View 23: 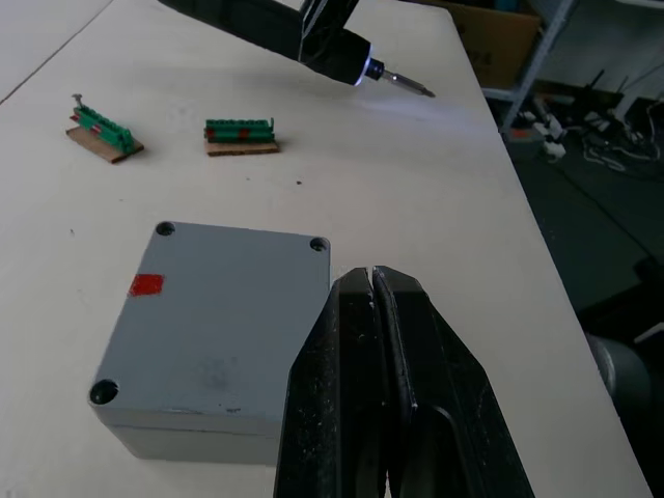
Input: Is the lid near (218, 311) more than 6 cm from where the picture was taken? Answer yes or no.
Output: Yes
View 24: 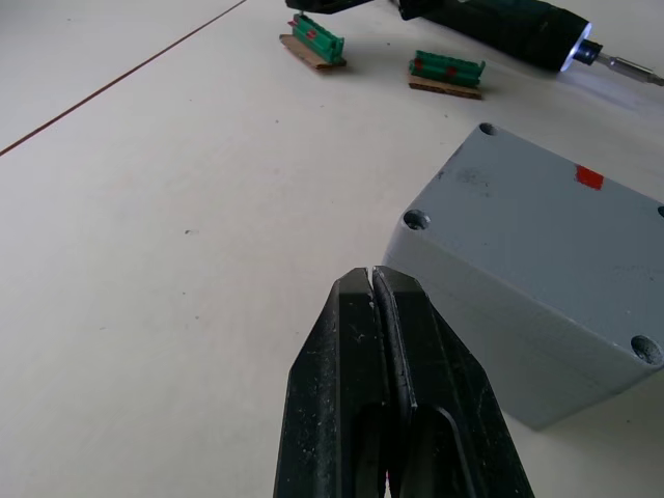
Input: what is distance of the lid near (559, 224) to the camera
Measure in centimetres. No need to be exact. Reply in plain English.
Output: The estimated depth of the lid near (559, 224) from the camera is 13 cm.
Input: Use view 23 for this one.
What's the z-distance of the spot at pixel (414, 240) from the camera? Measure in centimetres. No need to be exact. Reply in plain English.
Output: The spot at pixel (414, 240) has a depth from the camera of 26 cm.
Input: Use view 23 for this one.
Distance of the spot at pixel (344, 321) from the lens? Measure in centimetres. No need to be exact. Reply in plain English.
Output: The camera sees the spot at pixel (344, 321) at a depth of 7 cm.
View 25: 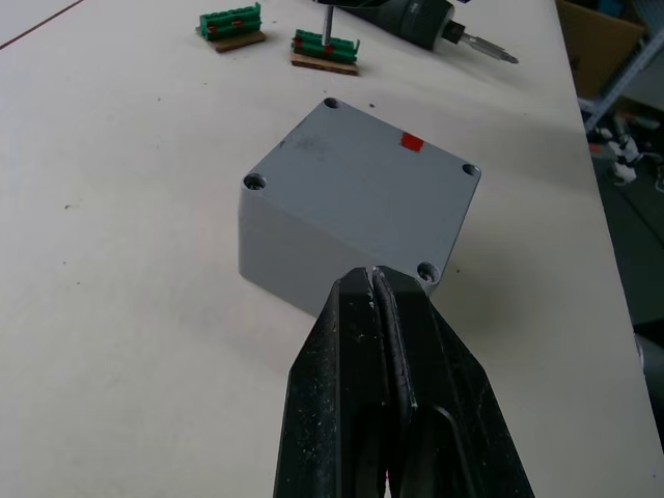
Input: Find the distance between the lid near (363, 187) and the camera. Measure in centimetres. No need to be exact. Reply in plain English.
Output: The estimated depth of the lid near (363, 187) from the camera is 15 cm.
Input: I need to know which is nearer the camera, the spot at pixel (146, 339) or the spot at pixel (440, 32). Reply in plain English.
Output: Between the spot at pixel (146, 339) and the spot at pixel (440, 32), the lens is nearest to the spot at pixel (146, 339).
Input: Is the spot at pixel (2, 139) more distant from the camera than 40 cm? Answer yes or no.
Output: No
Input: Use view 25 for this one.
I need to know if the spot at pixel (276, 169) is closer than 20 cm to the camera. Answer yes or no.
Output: Yes
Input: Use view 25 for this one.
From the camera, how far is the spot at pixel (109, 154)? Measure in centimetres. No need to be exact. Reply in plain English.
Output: The distance from the camera to the spot at pixel (109, 154) is 21 cm.
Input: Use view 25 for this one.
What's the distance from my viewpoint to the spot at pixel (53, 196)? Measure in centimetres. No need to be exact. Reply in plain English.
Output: Looking through the camera, the spot at pixel (53, 196) is about 18 cm away.
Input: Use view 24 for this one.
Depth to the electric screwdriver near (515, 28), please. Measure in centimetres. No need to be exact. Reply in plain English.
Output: Measured from the camera, the electric screwdriver near (515, 28) is 30 cm away.
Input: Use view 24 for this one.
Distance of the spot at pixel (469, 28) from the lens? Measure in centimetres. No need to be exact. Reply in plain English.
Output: The camera is separated from the spot at pixel (469, 28) by 32 cm.
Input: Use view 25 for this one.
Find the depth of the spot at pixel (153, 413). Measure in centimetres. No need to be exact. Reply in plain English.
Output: The spot at pixel (153, 413) has a depth from the camera of 14 cm.
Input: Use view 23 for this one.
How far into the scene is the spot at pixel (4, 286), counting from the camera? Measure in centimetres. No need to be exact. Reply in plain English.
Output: The distance between the lens and the spot at pixel (4, 286) is 20 cm.
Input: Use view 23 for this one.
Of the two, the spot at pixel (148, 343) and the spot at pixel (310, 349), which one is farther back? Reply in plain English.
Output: Given the spot at pixel (148, 343) and the spot at pixel (310, 349), the farther one from the lens is the spot at pixel (148, 343).
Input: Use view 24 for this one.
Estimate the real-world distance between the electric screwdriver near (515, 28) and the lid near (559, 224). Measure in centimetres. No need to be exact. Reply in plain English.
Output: The estimated distance from the lid near (559, 224) to the electric screwdriver near (515, 28) is 24 cm.
